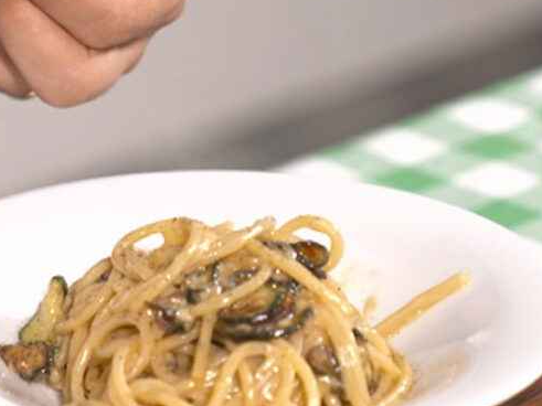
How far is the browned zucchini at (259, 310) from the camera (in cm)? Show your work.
Edge pixels: (220, 339), (300, 285)
Physical span ≈ 3.1 cm
Span in the image = √((300 − 220)² + (339 − 285)²) = 97 px
Focal length ≈ 2860 px
Distance = focal length × physical span ÷ span in the image = 2860 × 3.1 ÷ 97 = 91.4 cm
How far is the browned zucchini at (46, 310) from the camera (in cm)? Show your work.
Edge pixels: (63, 277), (22, 343)
Physical span ≈ 2.6 cm
Span in the image = √((63 − 22)² + (343 − 277)²) = 78 px
Distance = focal length × physical span ÷ span in the image = 2860 × 2.6 ÷ 78 = 95.3 cm
